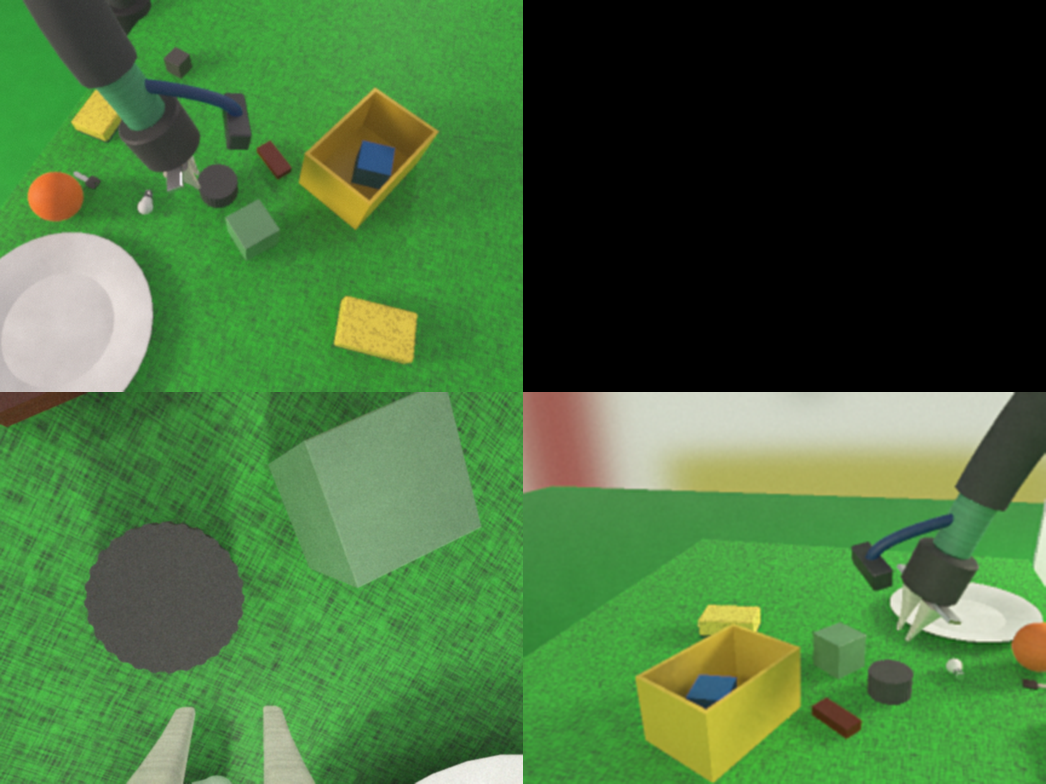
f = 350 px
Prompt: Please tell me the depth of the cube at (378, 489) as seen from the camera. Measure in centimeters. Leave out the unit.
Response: 11.5

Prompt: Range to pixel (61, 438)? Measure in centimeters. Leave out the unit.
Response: 13.9

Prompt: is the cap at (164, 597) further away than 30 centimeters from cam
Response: no

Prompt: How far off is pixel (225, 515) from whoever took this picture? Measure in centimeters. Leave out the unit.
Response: 15.7

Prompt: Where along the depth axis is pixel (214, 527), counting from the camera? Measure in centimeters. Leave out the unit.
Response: 15.7

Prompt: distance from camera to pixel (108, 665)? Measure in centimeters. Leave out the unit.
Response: 15.9

